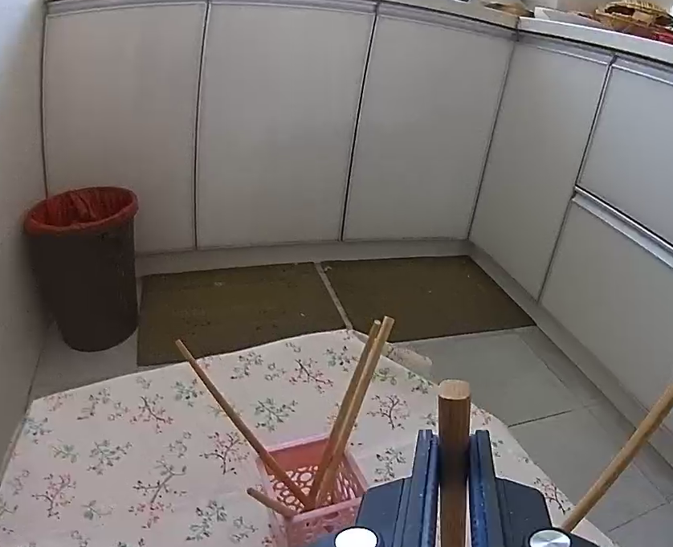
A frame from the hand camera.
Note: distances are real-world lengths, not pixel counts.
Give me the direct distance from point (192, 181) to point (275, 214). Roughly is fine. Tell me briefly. Looks like 10 inches.
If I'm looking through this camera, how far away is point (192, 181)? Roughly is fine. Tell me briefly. 47 inches or so.
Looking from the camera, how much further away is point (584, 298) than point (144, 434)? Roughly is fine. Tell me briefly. Something like 20 inches.
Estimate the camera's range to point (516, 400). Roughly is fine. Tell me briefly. Roughly 39 inches from the viewpoint.
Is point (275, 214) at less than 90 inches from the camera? Yes.
